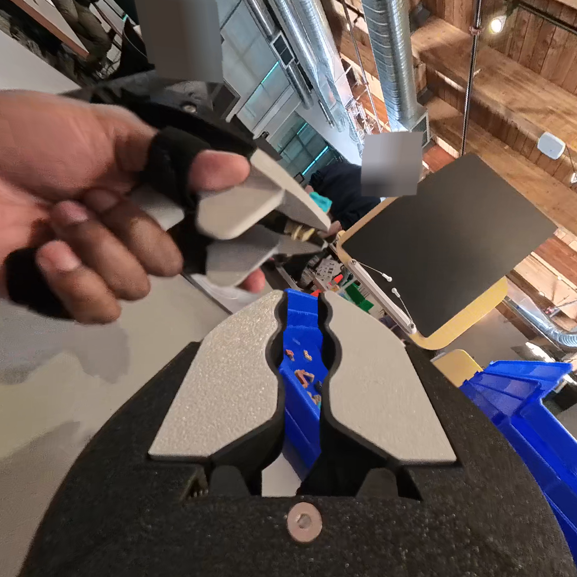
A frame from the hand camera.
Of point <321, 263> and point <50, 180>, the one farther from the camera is point <321, 263>.
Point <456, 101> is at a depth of 436.5 cm.
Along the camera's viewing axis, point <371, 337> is 9.7 cm out.
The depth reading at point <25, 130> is 13.5 cm.
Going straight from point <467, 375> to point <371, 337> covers 193.4 cm.
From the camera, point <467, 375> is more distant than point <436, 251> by 99.1 cm.
